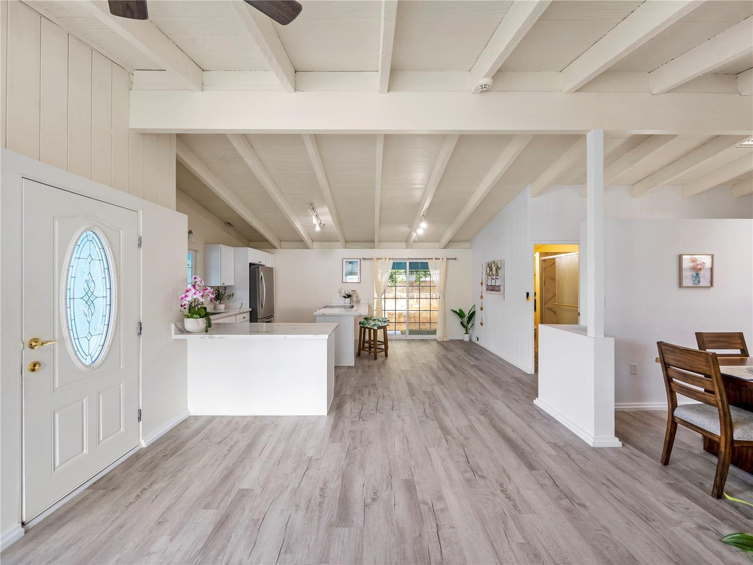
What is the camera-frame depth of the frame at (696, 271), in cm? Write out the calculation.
Edges: (679, 271), (713, 271)
Actual span across the line of sight: about 38.6 cm
Span in the image = 713 - 679 = 34 px
Focal length: about 300 px
Distance from the camera = focal length * actual span / span in the image = 300 * 38.6 / 34 = 340.6 cm
